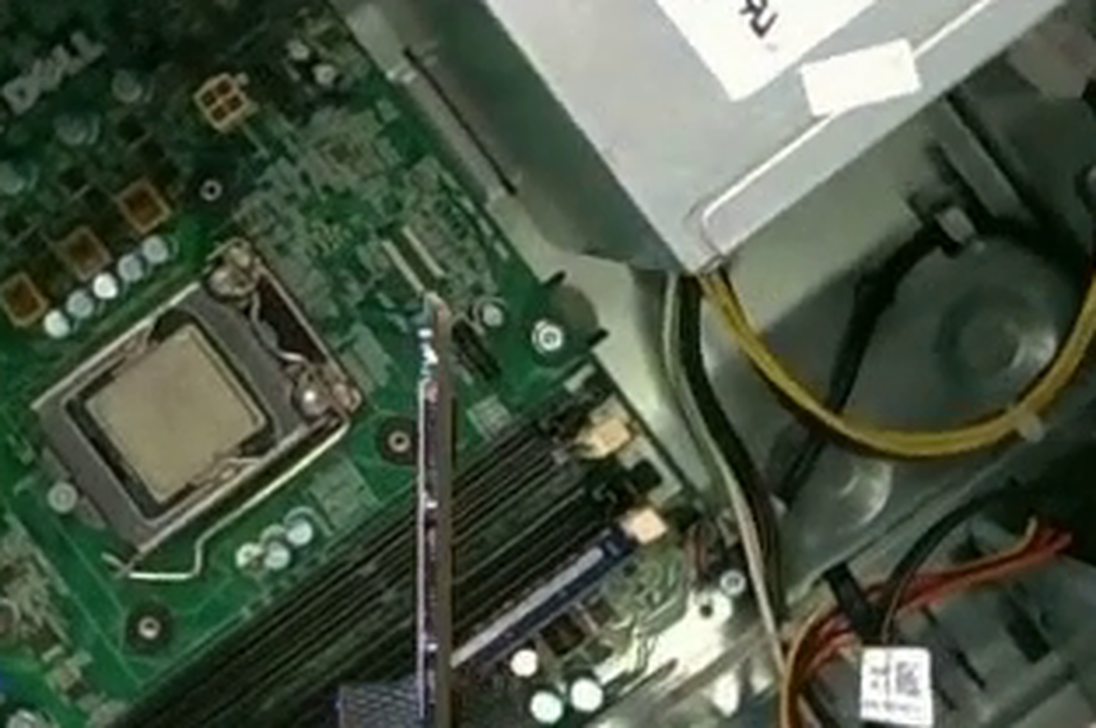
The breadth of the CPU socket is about 7 cm.
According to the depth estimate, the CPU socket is 33 cm from the camera.
